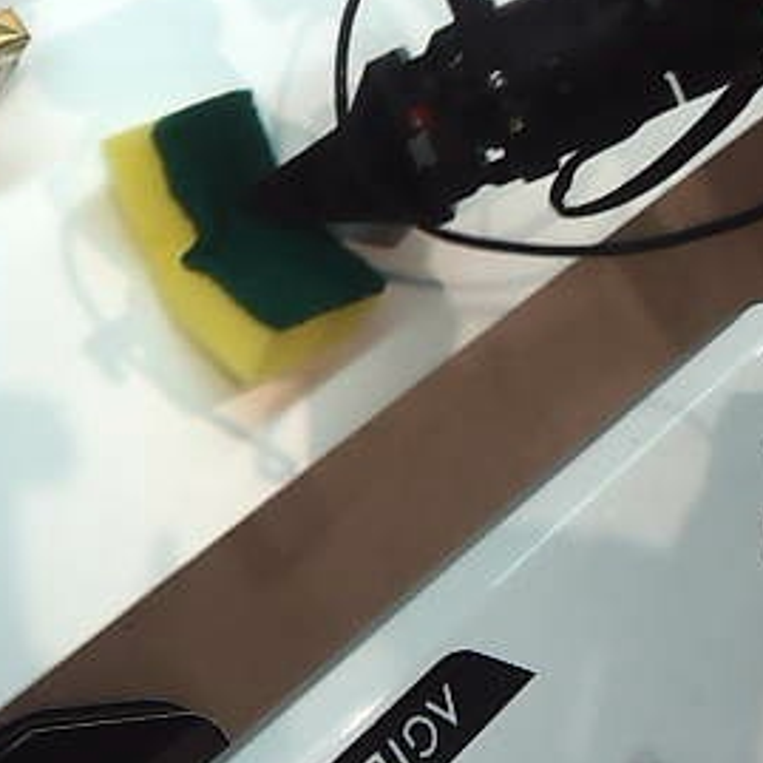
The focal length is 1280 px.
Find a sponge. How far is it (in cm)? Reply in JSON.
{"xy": [265, 290], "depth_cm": 46.8}
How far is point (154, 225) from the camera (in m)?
0.46
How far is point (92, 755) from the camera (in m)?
1.02
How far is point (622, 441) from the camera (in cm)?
54.4
